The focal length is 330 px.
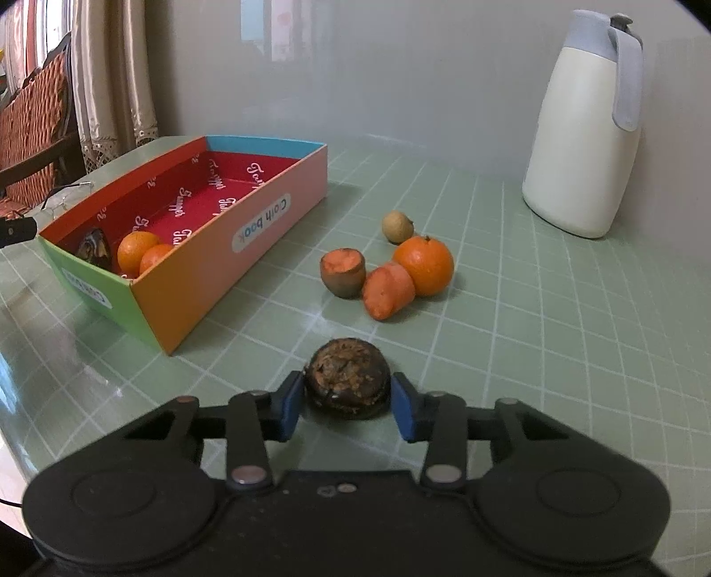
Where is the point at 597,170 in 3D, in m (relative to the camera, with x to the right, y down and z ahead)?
(0.269, -0.143, 0.259)

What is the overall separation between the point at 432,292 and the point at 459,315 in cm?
2.5

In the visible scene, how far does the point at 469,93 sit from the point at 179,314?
45.7 centimetres

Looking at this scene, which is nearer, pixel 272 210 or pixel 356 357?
pixel 356 357

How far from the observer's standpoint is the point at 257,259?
25.6 centimetres

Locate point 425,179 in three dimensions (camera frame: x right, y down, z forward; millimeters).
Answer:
(100, -159, 397)

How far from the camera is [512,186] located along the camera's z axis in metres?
0.409

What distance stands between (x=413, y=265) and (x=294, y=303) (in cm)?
8.4

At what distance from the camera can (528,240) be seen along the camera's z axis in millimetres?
301

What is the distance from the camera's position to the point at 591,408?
0.526 feet

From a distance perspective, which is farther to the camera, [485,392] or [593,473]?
[485,392]

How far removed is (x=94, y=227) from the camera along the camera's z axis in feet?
0.738

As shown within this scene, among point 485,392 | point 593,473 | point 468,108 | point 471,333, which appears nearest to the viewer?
point 593,473

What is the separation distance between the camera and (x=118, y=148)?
1.931ft

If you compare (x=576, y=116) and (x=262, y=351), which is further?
(x=576, y=116)

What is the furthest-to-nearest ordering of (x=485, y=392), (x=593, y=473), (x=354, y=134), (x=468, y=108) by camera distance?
(x=354, y=134), (x=468, y=108), (x=485, y=392), (x=593, y=473)

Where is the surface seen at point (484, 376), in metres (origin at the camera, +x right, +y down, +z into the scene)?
(0.081, 0.044, 0.182)

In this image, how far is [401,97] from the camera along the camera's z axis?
16.87 inches

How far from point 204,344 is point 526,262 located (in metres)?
0.274

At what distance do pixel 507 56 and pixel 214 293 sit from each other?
1.528 feet

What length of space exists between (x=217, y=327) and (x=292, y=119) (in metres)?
0.470

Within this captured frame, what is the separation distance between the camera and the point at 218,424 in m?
0.085

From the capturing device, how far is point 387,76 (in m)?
0.414
